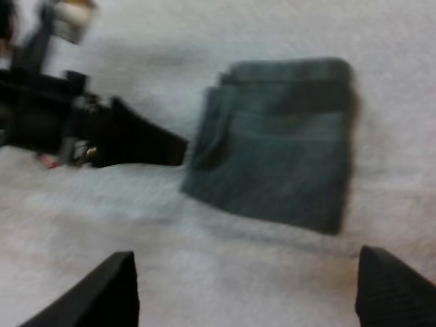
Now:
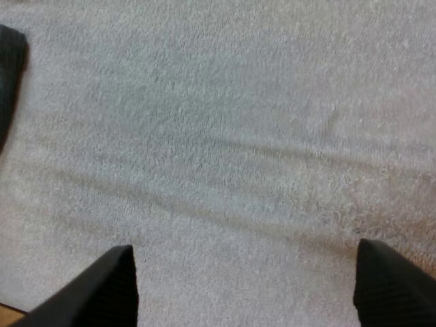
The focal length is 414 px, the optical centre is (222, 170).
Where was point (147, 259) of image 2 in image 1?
[150, 297]
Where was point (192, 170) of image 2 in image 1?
[191, 205]
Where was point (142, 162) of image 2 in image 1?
[142, 200]
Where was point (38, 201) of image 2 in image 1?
[37, 246]
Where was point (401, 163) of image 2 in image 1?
[393, 185]
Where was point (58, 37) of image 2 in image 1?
hidden
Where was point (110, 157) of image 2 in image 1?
[109, 197]
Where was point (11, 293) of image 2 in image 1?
out of view
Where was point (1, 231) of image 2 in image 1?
out of view
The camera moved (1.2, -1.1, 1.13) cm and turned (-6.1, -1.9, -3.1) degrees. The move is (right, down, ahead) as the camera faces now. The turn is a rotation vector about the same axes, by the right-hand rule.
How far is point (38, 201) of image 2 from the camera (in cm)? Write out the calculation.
In image 1: (37, 246)
Lens distortion: small
With the camera's turn undone = (37, 246) rotated by (6.1, 1.9, 3.1) degrees = (53, 191)
Shift in x = 53 - 38 = 15 px
Pixels from centre = 53 - 222 = -169 px
Depth = (focal length * move right - pixels from centre * move ahead) / shift = (414 * 1.2 - (-169) * 1.13) / 15 = (496.8 - (-190.97)) / 15 = 687.77 / 15 = 45.9 cm
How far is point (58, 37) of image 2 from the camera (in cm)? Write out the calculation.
In image 1: hidden, so can't triangulate
Depth: about 49.6 cm
